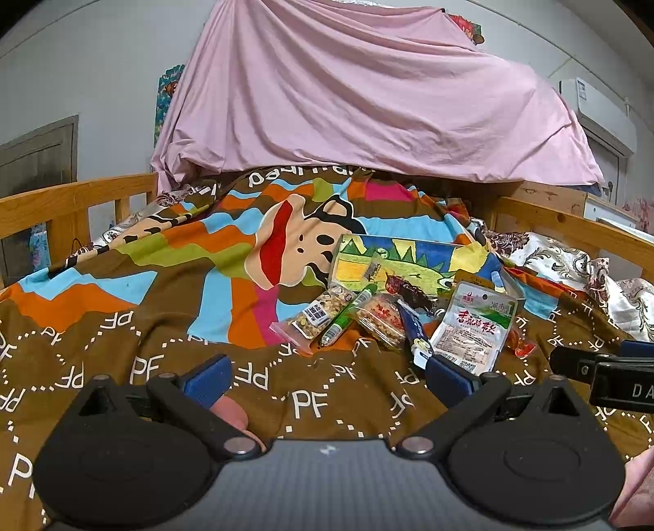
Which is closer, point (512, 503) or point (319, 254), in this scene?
point (512, 503)

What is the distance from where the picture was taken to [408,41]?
76.4 centimetres

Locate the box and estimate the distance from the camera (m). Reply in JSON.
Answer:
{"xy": [413, 257], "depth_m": 0.669}

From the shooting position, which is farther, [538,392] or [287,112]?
[287,112]

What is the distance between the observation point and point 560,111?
739 mm

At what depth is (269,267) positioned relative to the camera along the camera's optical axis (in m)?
0.55

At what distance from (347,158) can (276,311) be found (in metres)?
0.61

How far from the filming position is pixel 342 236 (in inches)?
26.97

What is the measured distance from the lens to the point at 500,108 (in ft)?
2.43

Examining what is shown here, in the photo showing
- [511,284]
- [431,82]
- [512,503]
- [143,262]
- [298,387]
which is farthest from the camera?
[431,82]

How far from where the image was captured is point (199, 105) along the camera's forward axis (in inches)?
33.04

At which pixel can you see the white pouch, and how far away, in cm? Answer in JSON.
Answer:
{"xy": [474, 327], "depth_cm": 37.7}

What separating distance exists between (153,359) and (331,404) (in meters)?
0.15

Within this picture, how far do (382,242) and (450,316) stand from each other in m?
0.32

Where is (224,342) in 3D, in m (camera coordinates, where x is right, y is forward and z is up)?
(-0.104, 0.285, -0.059)

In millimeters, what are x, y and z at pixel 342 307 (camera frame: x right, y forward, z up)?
(18, 422, -33)

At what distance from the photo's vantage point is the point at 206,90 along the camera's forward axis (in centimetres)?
84.6

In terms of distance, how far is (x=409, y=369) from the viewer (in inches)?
13.08

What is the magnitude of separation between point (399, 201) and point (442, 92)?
420mm
